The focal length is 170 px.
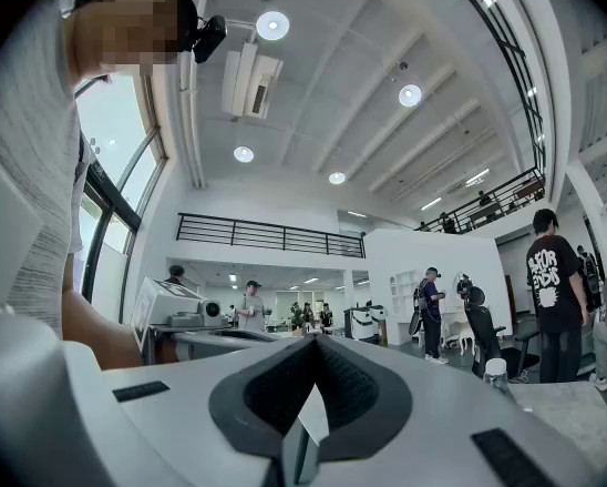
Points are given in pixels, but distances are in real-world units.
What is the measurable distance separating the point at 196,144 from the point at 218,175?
1.63m

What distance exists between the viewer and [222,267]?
480.8 centimetres

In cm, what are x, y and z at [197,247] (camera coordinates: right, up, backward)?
(-284.4, -9.6, -414.5)

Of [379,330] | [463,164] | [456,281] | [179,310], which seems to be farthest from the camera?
[463,164]

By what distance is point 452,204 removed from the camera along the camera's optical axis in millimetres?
6149

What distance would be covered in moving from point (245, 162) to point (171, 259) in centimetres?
391.3

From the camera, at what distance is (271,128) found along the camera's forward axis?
4486mm

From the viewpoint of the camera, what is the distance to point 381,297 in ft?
15.21

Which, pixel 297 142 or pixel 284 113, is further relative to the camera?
pixel 297 142

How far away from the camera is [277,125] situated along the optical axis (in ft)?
14.48

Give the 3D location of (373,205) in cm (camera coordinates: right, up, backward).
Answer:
(315.0, 172.9, -710.0)

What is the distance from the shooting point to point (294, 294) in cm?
695.6

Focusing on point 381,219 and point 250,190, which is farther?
point 381,219

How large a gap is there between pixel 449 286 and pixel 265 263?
4.78 meters

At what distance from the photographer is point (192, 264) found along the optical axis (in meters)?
4.52

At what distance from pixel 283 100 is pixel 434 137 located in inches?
199.56

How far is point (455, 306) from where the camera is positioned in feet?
8.84

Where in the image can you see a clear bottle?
[497, 375]
